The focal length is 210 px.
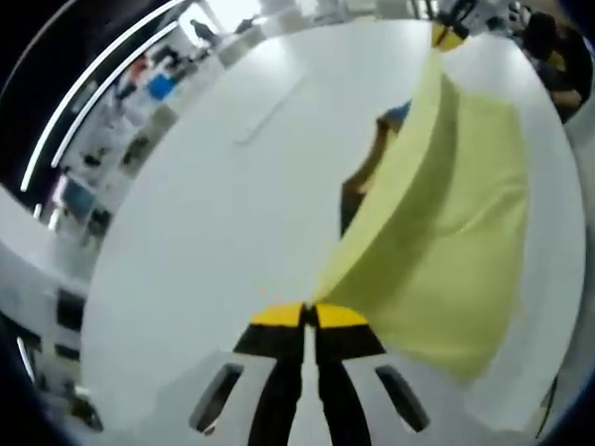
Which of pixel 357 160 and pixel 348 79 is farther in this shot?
pixel 348 79

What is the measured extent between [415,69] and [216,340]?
556mm

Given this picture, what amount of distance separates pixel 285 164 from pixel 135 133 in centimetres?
213.8

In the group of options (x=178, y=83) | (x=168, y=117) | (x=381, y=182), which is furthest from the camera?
(x=168, y=117)

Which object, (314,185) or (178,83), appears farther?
(178,83)

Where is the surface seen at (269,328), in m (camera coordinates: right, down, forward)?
(-0.013, 0.048, 0.087)

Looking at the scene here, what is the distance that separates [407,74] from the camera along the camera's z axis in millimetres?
281

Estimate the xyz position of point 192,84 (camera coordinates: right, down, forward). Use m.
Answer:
(-1.103, -1.394, 1.629)

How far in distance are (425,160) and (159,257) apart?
0.453 meters

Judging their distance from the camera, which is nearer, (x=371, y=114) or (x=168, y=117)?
(x=371, y=114)

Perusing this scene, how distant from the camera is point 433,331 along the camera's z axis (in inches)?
5.10

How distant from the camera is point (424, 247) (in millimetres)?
166

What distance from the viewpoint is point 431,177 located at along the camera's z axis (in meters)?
0.184

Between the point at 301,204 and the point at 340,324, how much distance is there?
0.180 meters

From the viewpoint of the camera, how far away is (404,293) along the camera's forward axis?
0.157 m

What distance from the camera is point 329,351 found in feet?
0.232

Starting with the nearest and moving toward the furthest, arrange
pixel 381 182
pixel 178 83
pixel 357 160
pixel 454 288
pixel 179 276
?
pixel 454 288 < pixel 381 182 < pixel 357 160 < pixel 179 276 < pixel 178 83

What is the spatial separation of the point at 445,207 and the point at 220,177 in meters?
0.344

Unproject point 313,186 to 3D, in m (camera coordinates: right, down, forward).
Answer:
(0.020, -0.045, 0.258)

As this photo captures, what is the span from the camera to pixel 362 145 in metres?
0.253

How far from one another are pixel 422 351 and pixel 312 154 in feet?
0.875

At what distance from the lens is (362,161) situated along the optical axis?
0.794 feet

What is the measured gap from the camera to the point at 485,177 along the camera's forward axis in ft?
0.506
